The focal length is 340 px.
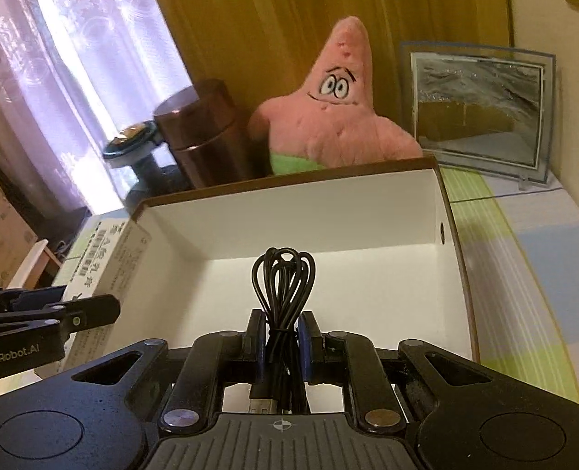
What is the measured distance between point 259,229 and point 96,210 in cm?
171.2

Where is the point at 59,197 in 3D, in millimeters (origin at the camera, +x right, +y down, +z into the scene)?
(-1349, -224, 1694)

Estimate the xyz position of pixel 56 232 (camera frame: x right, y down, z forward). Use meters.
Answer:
(-1.306, -0.015, 1.612)

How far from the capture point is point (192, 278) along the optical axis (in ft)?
1.454

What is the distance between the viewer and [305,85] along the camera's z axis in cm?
43.0

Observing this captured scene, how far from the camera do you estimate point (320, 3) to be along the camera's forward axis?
0.386m

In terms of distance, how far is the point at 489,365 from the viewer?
0.256 metres

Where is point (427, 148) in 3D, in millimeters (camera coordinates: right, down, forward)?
(200, -125, 459)

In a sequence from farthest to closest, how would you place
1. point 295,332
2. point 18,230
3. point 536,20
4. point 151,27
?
1. point 18,230
2. point 151,27
3. point 536,20
4. point 295,332

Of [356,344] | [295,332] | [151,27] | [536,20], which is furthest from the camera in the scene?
[151,27]

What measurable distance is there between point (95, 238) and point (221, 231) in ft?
0.681

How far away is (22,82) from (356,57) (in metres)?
1.679

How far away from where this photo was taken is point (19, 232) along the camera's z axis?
4.358 ft

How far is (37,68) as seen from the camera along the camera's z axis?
45.00 inches

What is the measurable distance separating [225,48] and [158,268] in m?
0.318

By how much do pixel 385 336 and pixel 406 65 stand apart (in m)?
0.353

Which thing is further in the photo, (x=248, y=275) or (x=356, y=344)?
(x=248, y=275)

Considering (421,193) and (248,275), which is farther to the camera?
(248,275)

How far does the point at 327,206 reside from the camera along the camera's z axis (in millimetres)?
359

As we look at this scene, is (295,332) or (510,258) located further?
(510,258)

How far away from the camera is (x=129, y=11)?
1.037 meters

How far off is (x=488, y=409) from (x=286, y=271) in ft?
0.366

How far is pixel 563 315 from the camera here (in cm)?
25.6
